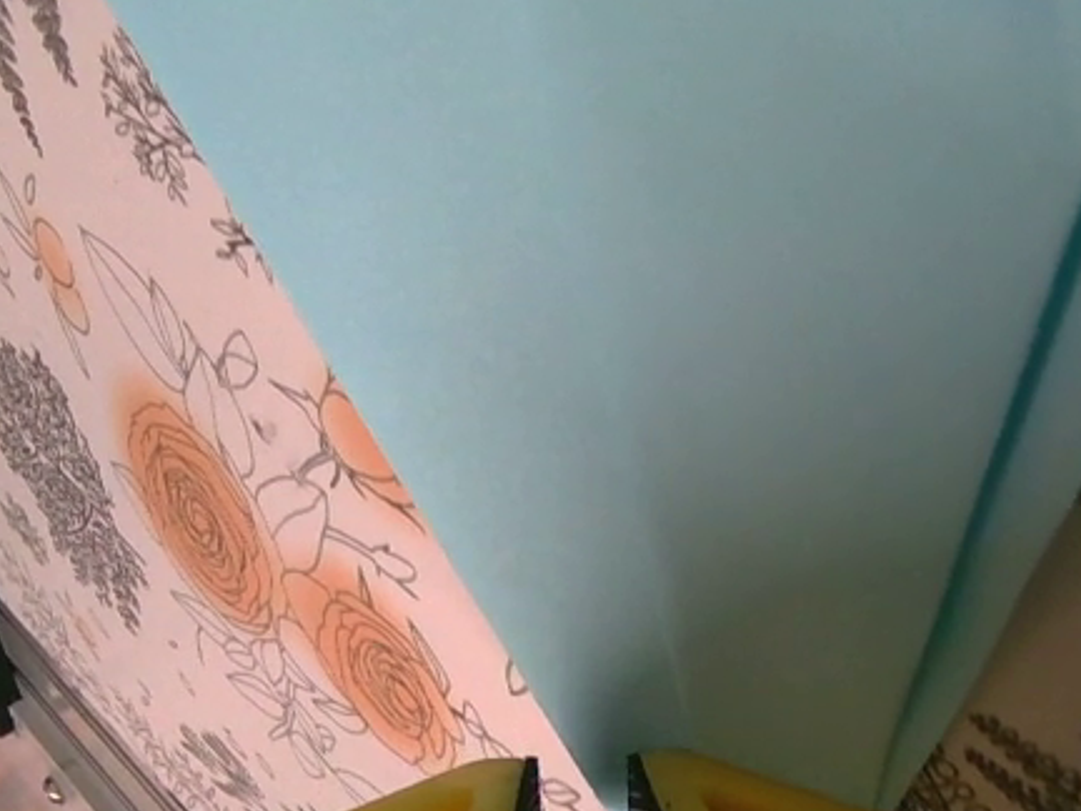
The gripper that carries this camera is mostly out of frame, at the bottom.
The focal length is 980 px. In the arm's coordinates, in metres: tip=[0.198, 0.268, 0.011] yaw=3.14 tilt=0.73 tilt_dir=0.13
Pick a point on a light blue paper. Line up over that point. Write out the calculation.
Light blue paper: pixel (659, 158)
Going straight down, the gripper lands at: (607, 785)
Gap right in the picture ≈ 0.004 m
Gap up in the picture ≈ 0.061 m
Picture right, in the arm's axes = (cos(yaw), sin(yaw)) = (cos(3.14), sin(3.14)) = (-1.000, 0.002)
Picture up, in the arm's axes = (-sin(yaw), cos(yaw)) = (-0.002, -1.000)
Move = gap right · picture right + gap up · picture up = 0.004 · (-1.000, 0.002) + 0.061 · (-0.002, -1.000) = (-0.004, -0.061) m
New position = tip + move = (0.198, 0.268) + (-0.004, -0.061) = (0.194, 0.207) m
Distance to move = √((-0.004)² + (-0.061)²) = 0.061 m
Lined up before moving (within 0.02 m)? 0.061 ≥ 0.02, so no
